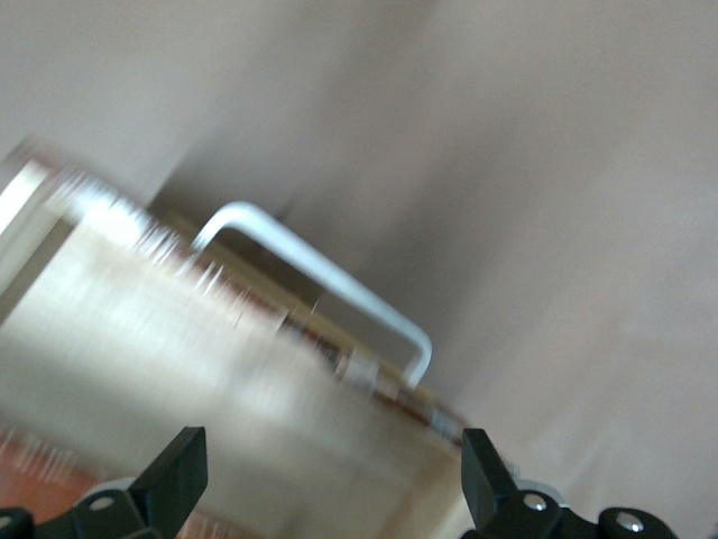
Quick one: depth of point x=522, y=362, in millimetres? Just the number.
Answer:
484
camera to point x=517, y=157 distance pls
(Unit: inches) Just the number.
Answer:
17.5
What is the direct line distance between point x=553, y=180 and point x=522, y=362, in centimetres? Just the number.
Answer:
20.1
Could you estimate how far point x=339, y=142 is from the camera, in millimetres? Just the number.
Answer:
403
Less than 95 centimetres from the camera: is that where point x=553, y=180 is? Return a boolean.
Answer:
True
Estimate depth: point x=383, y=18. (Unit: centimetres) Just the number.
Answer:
39.3
